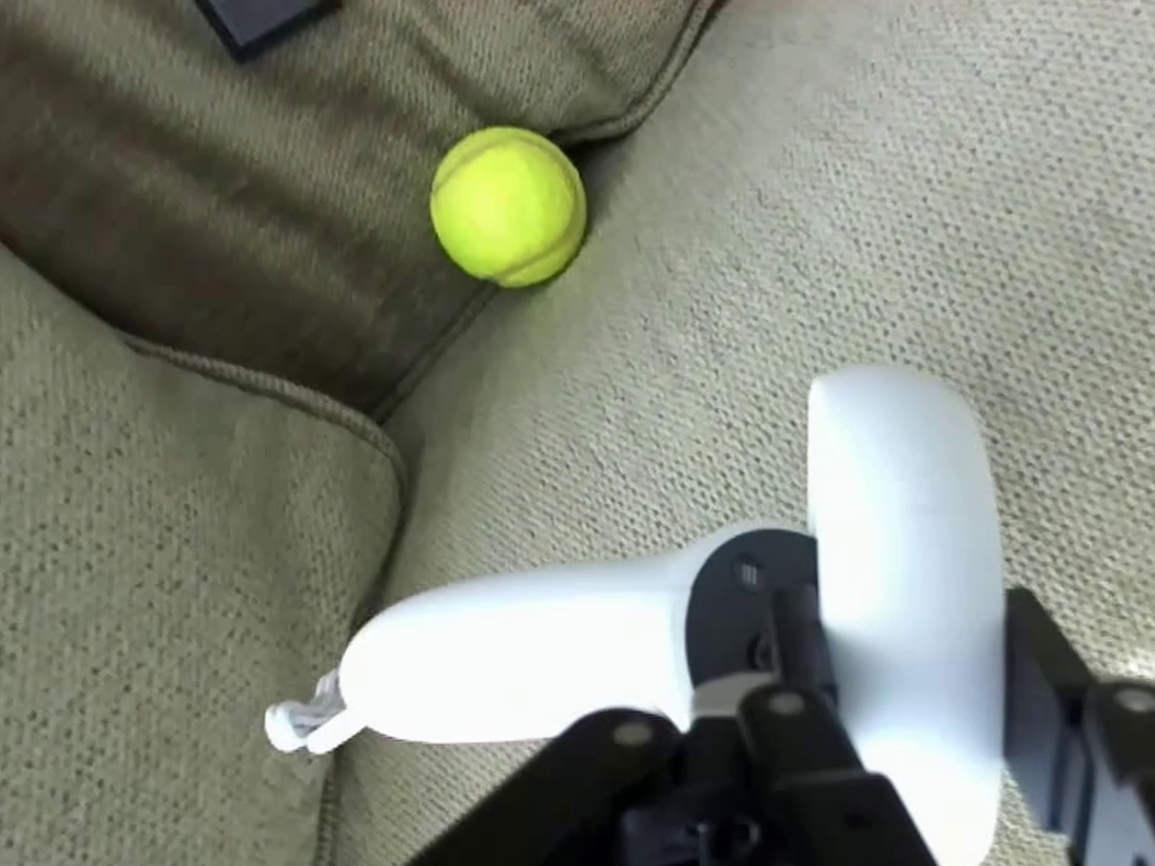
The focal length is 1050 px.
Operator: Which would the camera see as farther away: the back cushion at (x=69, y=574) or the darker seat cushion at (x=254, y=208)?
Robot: the darker seat cushion
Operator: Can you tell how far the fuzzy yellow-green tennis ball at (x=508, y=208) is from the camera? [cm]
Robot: 41.0 centimeters
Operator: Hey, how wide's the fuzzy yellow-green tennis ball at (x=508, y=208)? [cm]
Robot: 6.2 centimeters
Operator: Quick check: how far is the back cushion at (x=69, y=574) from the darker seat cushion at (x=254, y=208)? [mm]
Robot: 191 millimeters
